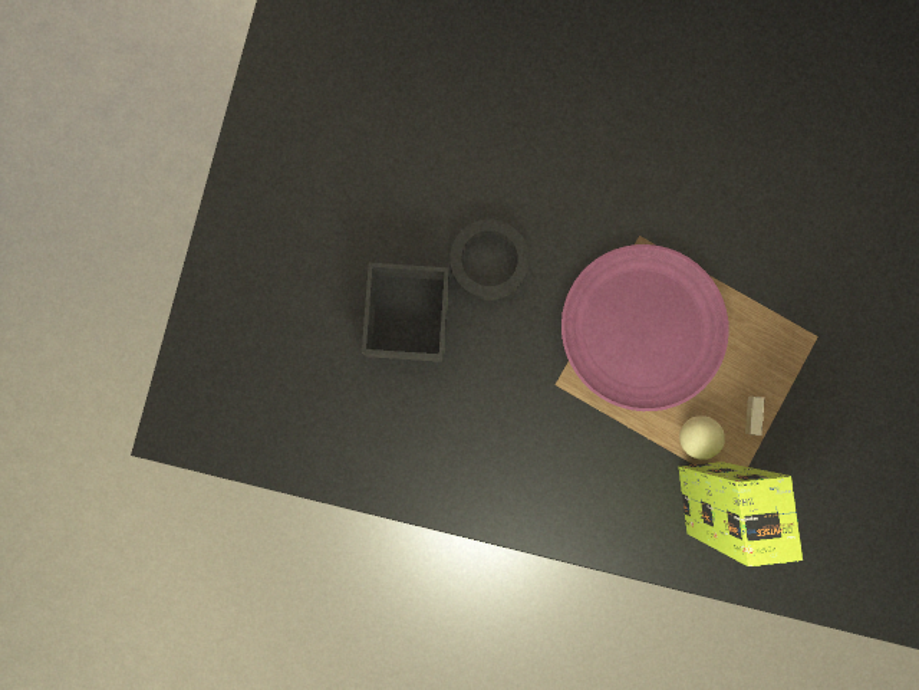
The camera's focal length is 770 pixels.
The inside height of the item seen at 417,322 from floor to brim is 6.7 centimeters.
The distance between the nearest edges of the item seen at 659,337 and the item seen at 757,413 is 5.7 centimeters.
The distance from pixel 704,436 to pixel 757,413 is 9.6 centimeters.
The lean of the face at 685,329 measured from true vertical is 90°.
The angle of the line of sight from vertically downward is 5°.
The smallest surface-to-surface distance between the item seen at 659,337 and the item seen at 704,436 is 2.2 centimeters.
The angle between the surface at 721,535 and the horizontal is 90°.
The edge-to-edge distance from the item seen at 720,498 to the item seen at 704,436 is 0.9 centimeters.
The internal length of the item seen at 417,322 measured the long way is 10.6 centimeters.
